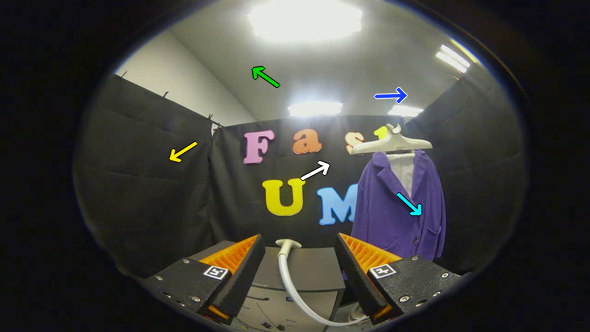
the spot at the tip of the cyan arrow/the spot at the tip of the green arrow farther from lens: The spot at the tip of the green arrow.
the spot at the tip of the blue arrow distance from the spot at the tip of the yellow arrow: 378.6 centimetres.
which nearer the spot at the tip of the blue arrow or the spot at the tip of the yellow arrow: The spot at the tip of the yellow arrow.
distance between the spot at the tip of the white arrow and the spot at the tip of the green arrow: 188.5 centimetres.
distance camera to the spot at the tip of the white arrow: 114.4 centimetres.
